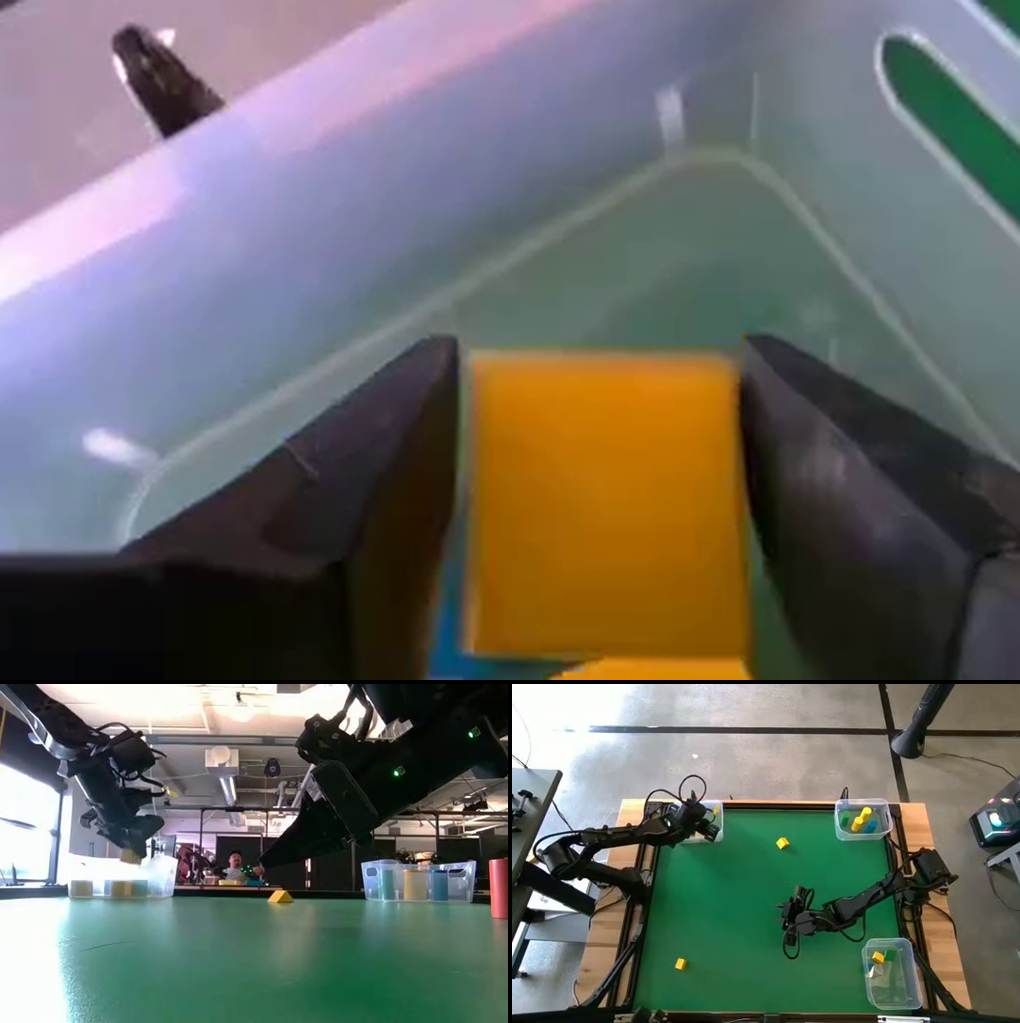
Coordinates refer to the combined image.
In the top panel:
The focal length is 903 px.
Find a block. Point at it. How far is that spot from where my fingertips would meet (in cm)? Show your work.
Where the fingertips would meet: at (607, 381), depth ≈ 11.0 cm
Block: at (597, 487), depth ≈ 9.1 cm
Forward = object depth - fingertip depth = 9.1 - 11.0 = -1.9 cm
Right of the fingertips ≈ -0.3 cm
Down from the fingertips ≈ 0.8 cm
Distance = √(forward² + right² + down²) = √((-1.9)² + (-0.3)² + 0.8²) = 2.1 cm
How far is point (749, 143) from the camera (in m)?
0.214
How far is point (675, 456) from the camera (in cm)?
9.3
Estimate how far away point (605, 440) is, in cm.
9.3
